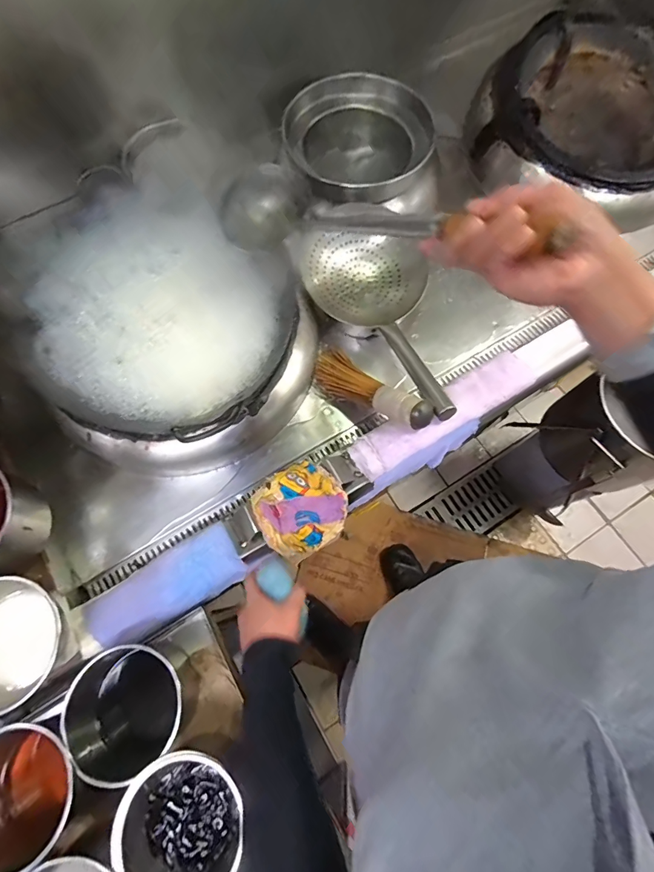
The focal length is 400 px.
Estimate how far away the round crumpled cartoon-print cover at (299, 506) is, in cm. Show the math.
Edge pixels: (263, 538), (342, 486)
True span ≈ 15.6 cm
Span in pixels = √((342 - 263)² + (538 - 486)²) = 95 px
Distance from the camera = focal length × true span / span in pixels = 400 × 15.6 / 95 = 65.7 cm
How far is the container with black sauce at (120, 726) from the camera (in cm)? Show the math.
Edge pixels: (121, 645), (120, 789)
True span ≈ 21.1 cm
Span in pixels = √((121 - 120)² + (789 - 645)²) = 144 px
Distance from the camera = focal length × true span / span in pixels = 400 × 21.1 / 144 = 58.6 cm
